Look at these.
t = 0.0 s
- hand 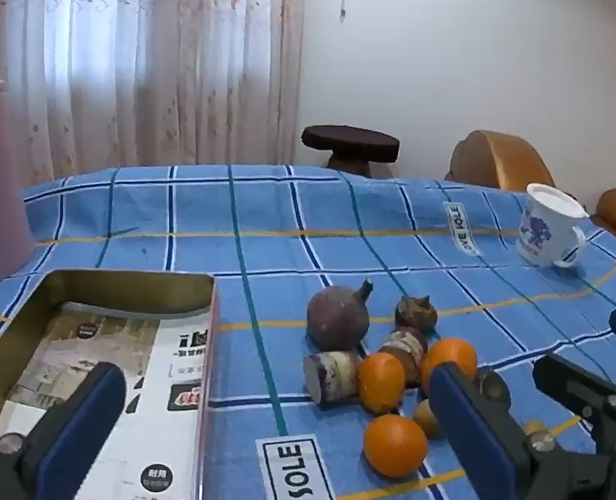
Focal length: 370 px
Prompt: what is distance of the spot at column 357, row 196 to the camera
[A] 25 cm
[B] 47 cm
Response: [B] 47 cm

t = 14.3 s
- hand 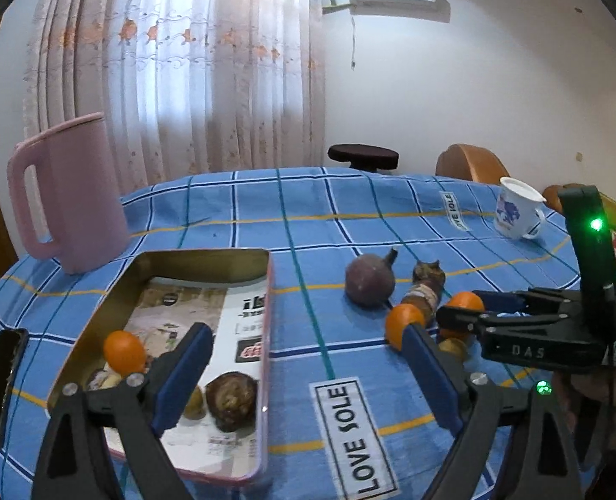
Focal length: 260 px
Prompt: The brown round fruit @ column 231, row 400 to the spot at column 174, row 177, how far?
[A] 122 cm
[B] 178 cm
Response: [A] 122 cm

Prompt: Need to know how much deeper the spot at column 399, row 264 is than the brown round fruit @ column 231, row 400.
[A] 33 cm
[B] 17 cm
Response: [B] 17 cm

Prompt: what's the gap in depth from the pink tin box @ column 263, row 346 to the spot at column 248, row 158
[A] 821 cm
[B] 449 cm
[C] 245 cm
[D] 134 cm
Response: [D] 134 cm

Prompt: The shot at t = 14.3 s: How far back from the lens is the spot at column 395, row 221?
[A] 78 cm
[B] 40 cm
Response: [B] 40 cm

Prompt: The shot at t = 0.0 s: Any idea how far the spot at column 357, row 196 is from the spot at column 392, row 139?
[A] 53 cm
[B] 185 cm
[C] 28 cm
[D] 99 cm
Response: [B] 185 cm

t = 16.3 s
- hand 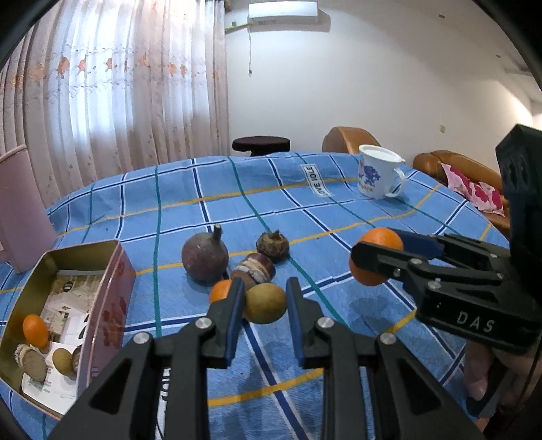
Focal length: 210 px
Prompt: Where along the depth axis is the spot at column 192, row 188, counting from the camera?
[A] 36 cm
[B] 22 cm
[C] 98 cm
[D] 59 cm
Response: [A] 36 cm

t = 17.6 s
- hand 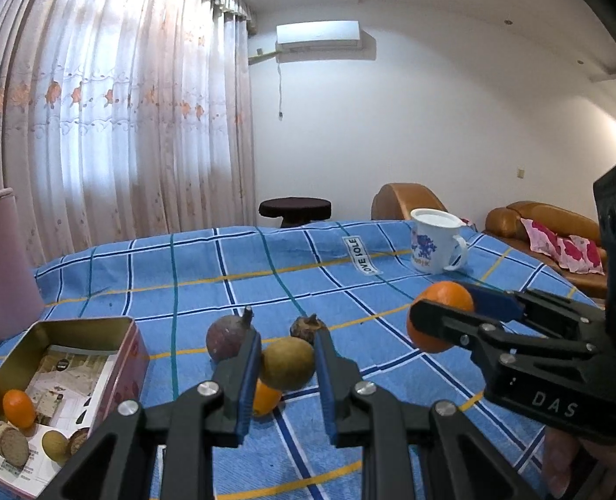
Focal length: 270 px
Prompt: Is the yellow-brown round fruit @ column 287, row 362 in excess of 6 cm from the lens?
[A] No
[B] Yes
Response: [B] Yes

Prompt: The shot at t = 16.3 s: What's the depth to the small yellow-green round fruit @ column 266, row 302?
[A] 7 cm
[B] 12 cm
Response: [B] 12 cm

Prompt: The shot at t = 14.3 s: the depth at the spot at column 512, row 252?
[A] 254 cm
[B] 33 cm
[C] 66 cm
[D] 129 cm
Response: [B] 33 cm

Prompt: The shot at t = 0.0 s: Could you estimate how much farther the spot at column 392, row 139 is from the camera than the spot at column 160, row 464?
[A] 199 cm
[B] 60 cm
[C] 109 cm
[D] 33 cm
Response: [A] 199 cm

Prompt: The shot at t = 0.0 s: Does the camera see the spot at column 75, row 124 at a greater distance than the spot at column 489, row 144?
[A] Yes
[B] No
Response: [B] No

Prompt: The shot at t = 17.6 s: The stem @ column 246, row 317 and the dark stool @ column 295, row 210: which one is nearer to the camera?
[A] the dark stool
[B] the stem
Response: [B] the stem

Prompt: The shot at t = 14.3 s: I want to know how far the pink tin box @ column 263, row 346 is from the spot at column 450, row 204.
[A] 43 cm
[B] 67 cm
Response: [A] 43 cm

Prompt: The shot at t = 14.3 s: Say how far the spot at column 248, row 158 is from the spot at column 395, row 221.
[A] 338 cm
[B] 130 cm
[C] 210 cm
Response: [B] 130 cm

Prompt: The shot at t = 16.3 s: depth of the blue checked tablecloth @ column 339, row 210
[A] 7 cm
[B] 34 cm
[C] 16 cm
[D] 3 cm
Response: [B] 34 cm

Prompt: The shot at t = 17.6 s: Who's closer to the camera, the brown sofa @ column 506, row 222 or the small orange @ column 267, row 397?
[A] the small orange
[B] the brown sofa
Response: [A] the small orange

